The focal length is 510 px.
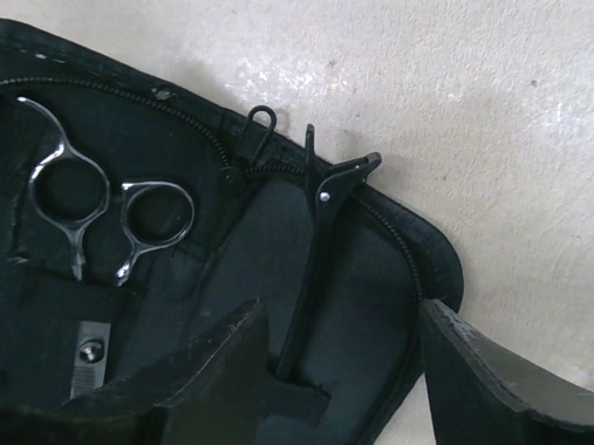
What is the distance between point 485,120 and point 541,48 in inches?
1.10

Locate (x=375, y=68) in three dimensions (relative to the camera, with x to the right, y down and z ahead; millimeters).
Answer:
(27, -53, 174)

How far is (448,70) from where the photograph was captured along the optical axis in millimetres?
166

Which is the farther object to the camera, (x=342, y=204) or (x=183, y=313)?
(x=183, y=313)

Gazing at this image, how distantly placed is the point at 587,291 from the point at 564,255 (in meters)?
0.015

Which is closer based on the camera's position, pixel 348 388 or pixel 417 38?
pixel 417 38

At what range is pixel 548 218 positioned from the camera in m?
0.164

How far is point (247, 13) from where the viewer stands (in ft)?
0.610

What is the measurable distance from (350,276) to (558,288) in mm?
73

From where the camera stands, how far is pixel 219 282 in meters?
0.201

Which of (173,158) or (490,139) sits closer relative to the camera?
(490,139)

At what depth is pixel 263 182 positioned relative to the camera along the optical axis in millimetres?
189

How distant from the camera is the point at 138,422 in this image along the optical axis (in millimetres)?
59

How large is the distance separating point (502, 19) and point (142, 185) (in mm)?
134

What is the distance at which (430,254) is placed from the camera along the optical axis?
17.5cm

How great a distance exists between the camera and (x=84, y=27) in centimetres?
20.9

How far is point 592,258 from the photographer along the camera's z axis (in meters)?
0.161

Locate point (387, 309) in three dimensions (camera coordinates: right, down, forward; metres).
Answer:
(0.033, 0.032, 0.184)

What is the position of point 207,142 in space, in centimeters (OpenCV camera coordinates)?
(-3.1, -2.9, 18.6)

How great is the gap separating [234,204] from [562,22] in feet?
0.416

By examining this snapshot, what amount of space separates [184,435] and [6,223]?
143mm
